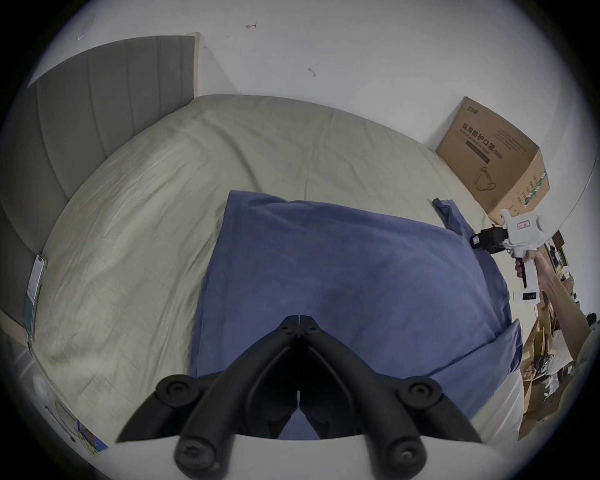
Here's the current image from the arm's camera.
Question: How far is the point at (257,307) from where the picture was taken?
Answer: 152 mm

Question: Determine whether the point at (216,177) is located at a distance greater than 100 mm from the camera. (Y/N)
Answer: Y

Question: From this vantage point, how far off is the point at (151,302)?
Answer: 130 mm

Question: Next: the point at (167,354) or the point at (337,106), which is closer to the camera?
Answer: the point at (167,354)

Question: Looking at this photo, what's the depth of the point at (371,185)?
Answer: 326 mm

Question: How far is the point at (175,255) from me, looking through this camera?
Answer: 166 mm

